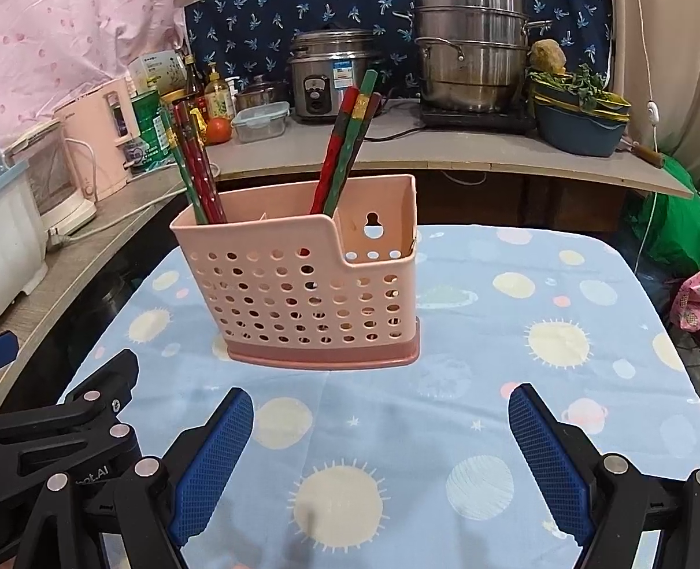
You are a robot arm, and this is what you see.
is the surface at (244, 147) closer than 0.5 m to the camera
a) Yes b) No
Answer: b)
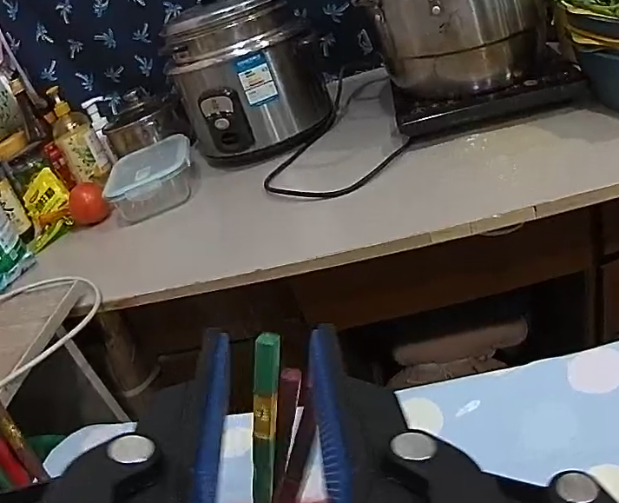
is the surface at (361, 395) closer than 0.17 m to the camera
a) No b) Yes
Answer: b)
